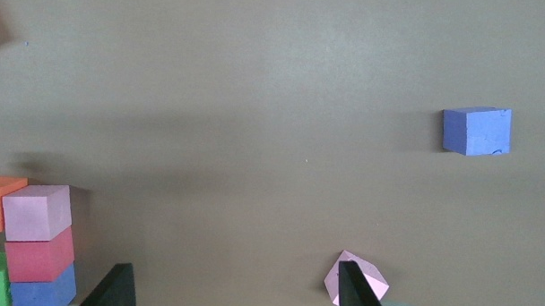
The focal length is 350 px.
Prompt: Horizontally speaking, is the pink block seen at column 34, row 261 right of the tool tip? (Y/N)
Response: N

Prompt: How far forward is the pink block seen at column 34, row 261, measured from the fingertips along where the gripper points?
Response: Something like 11.7 inches.

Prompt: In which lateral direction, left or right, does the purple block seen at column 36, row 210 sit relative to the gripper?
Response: Left, as far as I can tell.

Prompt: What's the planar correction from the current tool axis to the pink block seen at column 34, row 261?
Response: The alignment correction needed for the pink block seen at column 34, row 261 in the end effector's frame is 11.7 inches to the left and 5.6 inches down.

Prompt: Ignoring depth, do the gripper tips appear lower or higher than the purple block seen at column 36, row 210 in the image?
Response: The gripper tips are lower in the image.

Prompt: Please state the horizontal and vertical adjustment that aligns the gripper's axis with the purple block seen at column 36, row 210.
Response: The gripper should go 11.3 inches to the left and 2.7 inches down.

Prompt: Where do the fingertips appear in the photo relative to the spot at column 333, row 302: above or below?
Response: In the photo, the fingertips are above the spot at column 333, row 302.

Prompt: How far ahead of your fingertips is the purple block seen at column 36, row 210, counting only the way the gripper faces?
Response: Roughly 11.6 inches.

